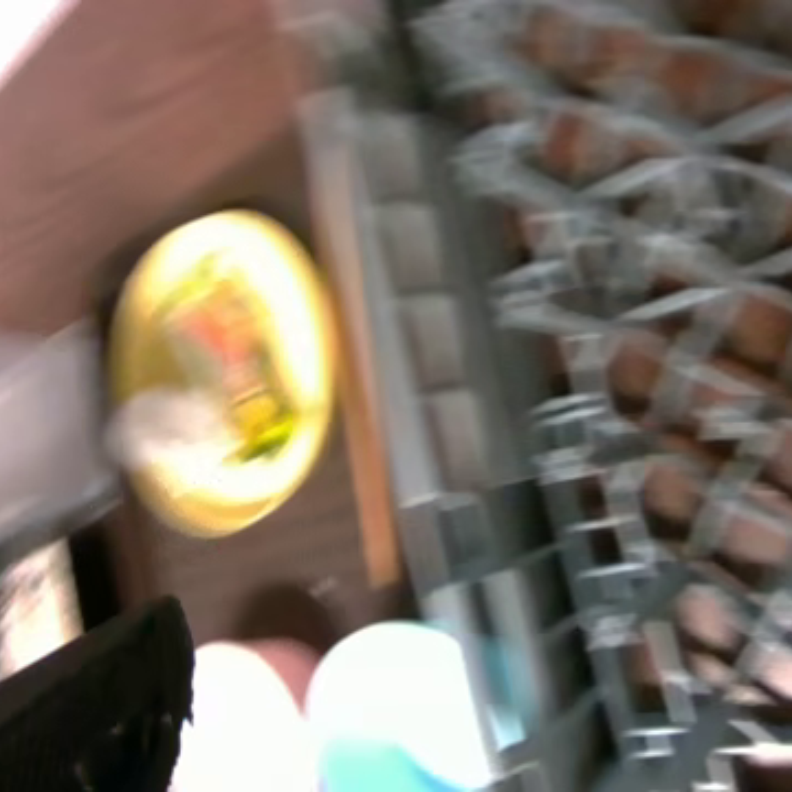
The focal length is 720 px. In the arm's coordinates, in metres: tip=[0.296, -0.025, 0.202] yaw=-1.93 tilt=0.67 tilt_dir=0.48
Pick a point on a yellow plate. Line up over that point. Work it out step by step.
Yellow plate: pixel (207, 498)
Spot straight below the gripper: (777, 480)
Gap right in the picture ≈ -0.331 m
Gap up in the picture ≈ -0.032 m
Picture right, in the arm's axes = (cos(yaw), sin(yaw)) = (cos(-1.93), sin(-1.93)) = (-0.352, -0.936)
Picture up, in the arm's axes = (-sin(yaw), cos(yaw)) = (0.936, -0.352)
Move = gap right × picture right + gap up × picture up = -0.331 × (-0.352, -0.936) + (-0.032) × (0.936, -0.352) = (0.087, 0.321) m
Goal = tip + move = (0.296, -0.025) + (0.087, 0.321) = (0.383, 0.296) m
Distance to move = √(0.087² + 0.321²) = 0.333 m
Lined up to begin with (within 0.02 m)? 0.333 ≥ 0.02, so no
